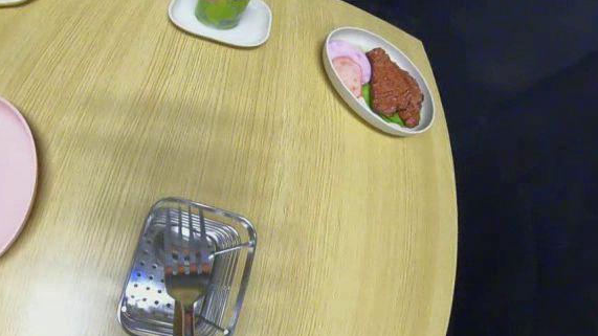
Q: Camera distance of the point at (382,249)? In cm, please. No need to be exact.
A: 38 cm
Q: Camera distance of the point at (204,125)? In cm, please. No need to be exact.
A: 34 cm
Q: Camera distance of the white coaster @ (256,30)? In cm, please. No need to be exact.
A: 43 cm
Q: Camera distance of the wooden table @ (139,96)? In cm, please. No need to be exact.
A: 32 cm
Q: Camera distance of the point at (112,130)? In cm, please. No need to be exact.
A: 29 cm
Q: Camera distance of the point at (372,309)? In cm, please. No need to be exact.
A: 34 cm
